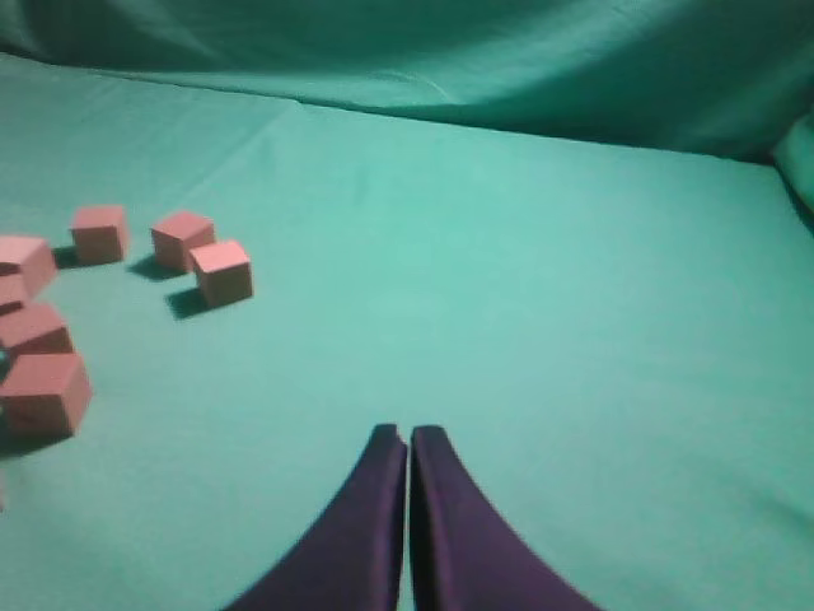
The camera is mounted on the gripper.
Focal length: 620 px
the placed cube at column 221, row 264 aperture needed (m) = 0.03
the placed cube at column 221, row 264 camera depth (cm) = 40
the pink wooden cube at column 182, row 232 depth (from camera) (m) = 0.43
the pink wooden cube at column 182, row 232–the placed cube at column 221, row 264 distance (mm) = 54
